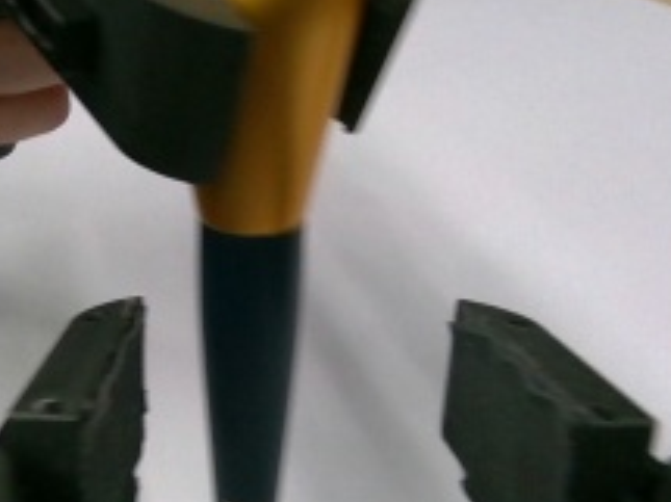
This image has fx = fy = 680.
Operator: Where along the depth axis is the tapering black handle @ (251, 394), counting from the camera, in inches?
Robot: 4.2
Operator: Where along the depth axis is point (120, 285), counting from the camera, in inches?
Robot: 10.7
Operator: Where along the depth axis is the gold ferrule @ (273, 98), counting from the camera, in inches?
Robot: 3.4
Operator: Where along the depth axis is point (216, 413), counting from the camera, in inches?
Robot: 4.4
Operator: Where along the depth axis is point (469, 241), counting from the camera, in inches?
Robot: 11.4
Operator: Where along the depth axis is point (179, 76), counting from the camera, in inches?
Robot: 3.0
